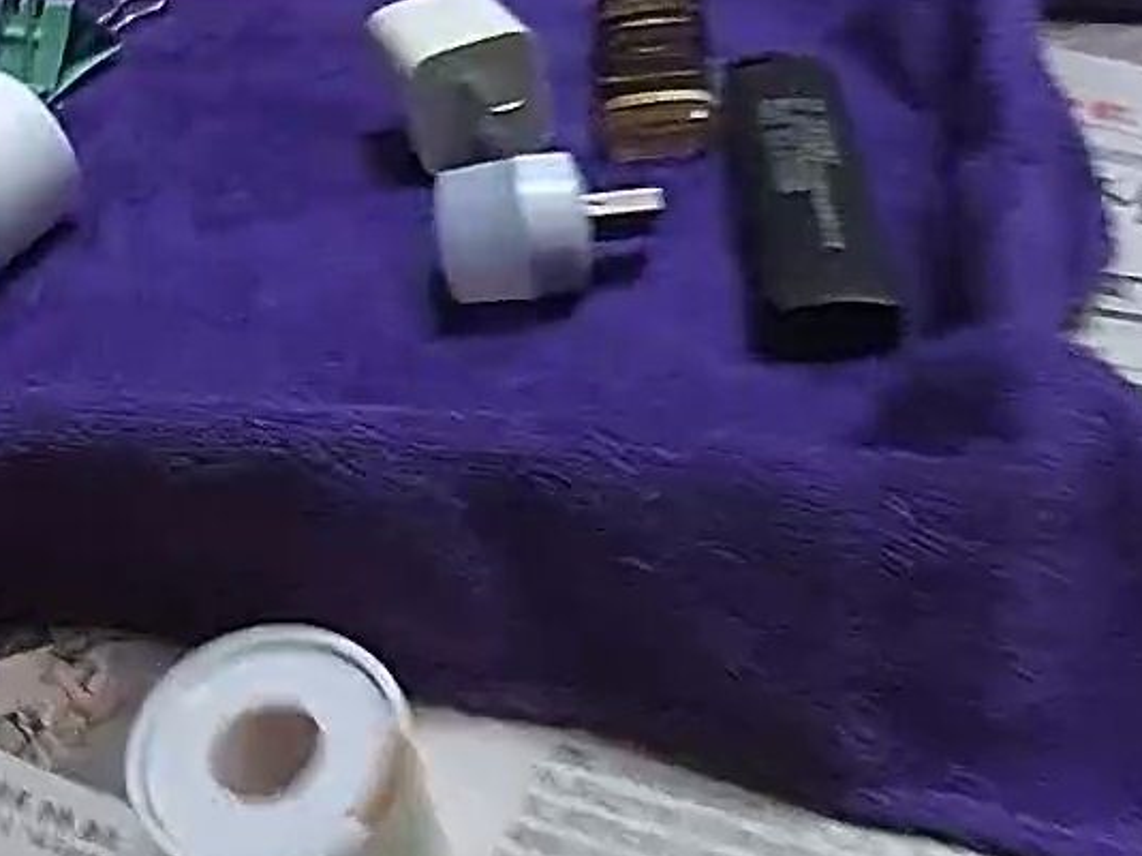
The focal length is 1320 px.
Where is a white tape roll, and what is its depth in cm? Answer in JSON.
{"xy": [289, 803], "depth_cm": 12.6}
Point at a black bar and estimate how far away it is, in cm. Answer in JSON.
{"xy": [805, 206], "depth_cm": 20.0}
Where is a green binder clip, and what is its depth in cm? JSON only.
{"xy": [43, 28], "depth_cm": 28.5}
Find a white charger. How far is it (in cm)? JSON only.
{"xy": [454, 84], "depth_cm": 22.1}
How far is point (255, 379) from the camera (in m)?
0.207
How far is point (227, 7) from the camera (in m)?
0.308
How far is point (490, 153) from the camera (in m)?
0.229
